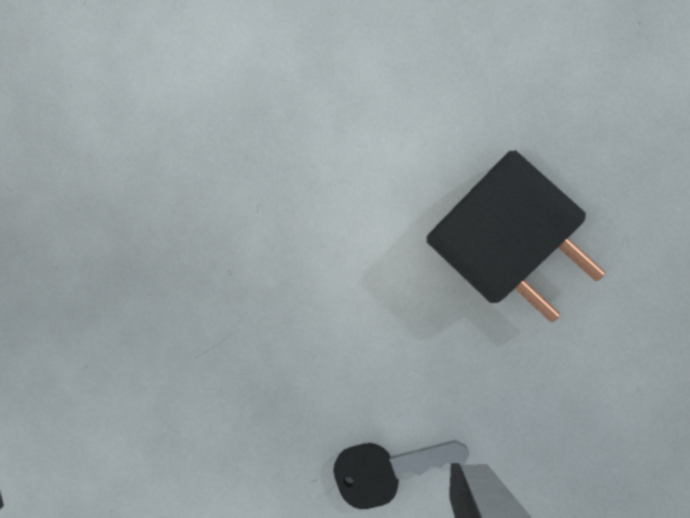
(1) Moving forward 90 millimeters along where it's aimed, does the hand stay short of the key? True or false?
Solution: false
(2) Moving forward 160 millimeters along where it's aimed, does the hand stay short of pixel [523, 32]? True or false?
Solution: false
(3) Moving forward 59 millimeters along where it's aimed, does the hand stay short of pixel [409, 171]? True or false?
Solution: true
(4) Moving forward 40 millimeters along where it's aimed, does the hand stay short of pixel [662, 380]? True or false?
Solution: true
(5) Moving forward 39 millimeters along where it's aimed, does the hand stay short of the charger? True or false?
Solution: true
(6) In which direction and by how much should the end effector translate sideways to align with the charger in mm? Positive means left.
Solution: -78
